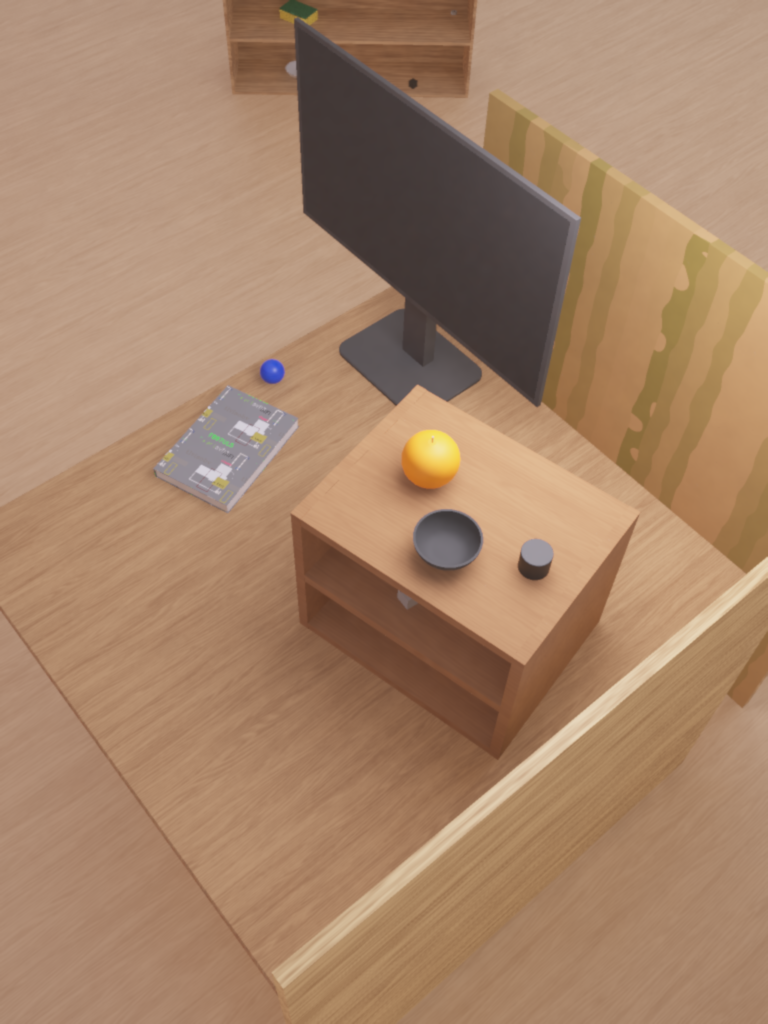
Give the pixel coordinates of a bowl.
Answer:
(447, 539)

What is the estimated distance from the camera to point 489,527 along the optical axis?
4.437ft

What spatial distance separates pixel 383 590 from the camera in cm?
145.1

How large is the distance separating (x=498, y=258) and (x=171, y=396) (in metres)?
1.349

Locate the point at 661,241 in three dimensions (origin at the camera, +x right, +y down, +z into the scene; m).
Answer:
(0.441, -0.430, 1.708)

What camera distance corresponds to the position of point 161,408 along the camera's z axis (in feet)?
8.713

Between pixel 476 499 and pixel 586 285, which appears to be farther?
pixel 586 285

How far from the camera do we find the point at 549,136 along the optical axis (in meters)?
1.783

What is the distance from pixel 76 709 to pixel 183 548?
11.65 inches

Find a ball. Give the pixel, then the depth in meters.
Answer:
(272, 371), 1.826 meters

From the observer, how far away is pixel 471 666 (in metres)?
1.388

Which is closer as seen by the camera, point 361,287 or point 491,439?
point 491,439

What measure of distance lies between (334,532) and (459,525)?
156 millimetres

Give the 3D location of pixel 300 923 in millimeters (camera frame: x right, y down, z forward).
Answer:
(-104, 514, 1342)

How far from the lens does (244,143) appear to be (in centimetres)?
327.0

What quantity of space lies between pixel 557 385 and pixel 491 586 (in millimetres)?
928

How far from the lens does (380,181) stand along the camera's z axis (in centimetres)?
165.3

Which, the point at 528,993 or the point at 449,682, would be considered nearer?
the point at 449,682

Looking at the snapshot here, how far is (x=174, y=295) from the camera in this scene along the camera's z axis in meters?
2.885
